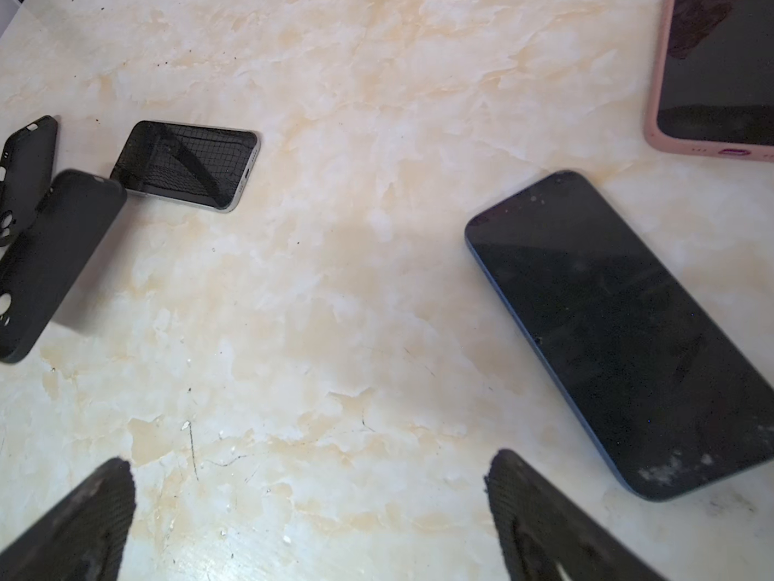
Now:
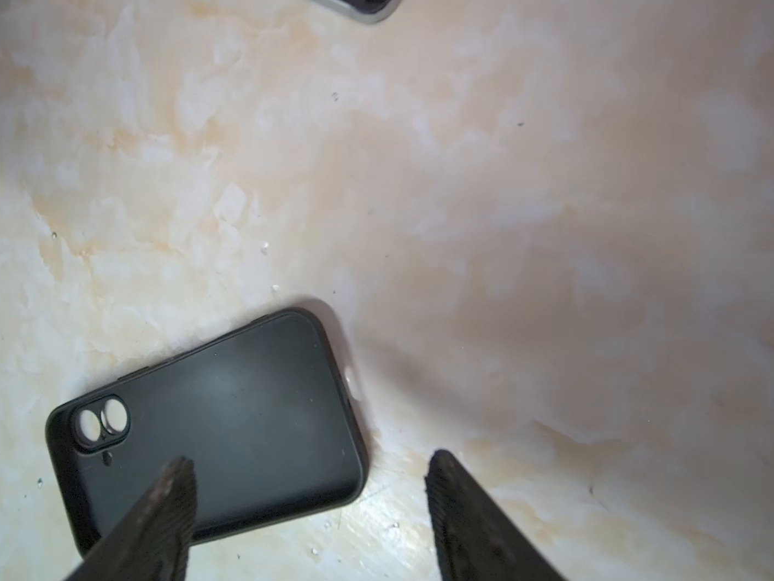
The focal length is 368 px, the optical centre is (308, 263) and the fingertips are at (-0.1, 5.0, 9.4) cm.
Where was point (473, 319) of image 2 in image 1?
[292, 345]
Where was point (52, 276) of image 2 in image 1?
[50, 398]
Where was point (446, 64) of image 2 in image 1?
[263, 223]
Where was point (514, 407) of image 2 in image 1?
[319, 388]
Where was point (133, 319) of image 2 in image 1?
[103, 410]
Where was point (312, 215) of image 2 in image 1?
[206, 313]
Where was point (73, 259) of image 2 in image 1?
[65, 382]
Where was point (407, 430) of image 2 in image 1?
[267, 423]
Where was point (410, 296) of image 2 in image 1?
[260, 342]
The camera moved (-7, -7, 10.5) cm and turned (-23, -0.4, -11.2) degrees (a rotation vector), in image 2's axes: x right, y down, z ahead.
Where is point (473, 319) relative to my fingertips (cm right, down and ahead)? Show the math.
Match in image 1: (292, 345)
Lens distortion: small
With the camera's turn undone = (292, 345) rotated by (23, 0.4, 11.2) degrees = (294, 192)
Shift in x = 294 - 473 = -179 px
Pixels from centre = 294 - 308 = -14 px
Depth = (focal length · move right - pixels from centre · move ahead) / shift = (368 · (-7) - (-14) · 10.5) / (-179) = (-2576 - (-147)) / (-179) = -2429 / (-179) = 13.6 cm
Right of the camera ≈ 6.1 cm
Down from the camera ≈ 1.9 cm
From the fingertips = (right, down, depth) - fingertips = (6.1, 1.9, 13.6) - (-0.1, 5.0, 9.4) = (6.2, -3.1, 4.2) cm
Is that point where the fingertips would close? no
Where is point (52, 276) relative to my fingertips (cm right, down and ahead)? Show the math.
Match in image 1: (50, 398)
Lens distortion: small, but non-square pixels can throw off triangulation
Depth ≈ 20.2 cm
Right of the camera = (x - centre x) · depth / focal length = (52 - 308) · 20.2 / 368 = -14.1 cm
Down from the camera = (y - centre y) · depth / focal length = (276 - 263) · 20.2 / 368 = 0.7 cm
From the fingertips = (right, down, depth) - fingertips = (-14.1, 0.7, 20.2) - (-0.1, 5.0, 9.4) = (-14.0, -4.3, 10.8) cm
Is that point where the fingertips would close? no
